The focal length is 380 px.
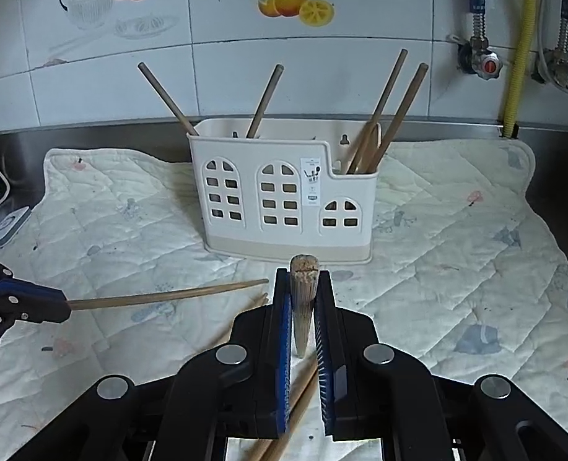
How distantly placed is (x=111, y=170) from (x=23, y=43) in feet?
0.980

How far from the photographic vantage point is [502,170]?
47.5 cm

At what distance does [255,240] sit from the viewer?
1.374 ft

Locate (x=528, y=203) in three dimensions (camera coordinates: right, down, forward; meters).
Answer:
(0.365, -0.031, 0.487)

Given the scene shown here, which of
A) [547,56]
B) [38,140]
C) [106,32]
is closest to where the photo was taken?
[547,56]

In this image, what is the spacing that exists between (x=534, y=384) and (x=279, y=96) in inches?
18.21

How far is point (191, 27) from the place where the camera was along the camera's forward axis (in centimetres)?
46.3

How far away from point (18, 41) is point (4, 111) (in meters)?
0.154

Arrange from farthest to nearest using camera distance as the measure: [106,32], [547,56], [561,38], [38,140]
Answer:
1. [38,140]
2. [106,32]
3. [547,56]
4. [561,38]

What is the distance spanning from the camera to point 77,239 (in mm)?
472

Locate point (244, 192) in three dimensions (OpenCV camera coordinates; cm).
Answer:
(-4.1, -3.8, 39.0)

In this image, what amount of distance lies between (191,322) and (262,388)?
0.957ft

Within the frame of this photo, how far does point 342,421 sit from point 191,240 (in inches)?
16.39

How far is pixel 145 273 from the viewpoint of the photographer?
1.353 feet

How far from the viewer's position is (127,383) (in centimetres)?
7.2

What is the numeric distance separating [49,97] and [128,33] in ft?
0.676

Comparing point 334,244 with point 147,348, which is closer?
point 147,348

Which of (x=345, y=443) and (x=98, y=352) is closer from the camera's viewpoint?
(x=345, y=443)

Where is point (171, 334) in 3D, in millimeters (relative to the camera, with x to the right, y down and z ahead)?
(-105, 99, 339)

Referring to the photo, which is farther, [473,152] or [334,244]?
[473,152]

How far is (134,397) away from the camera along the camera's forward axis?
0.070 meters

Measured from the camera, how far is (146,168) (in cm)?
55.0

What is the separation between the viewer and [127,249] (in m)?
0.450
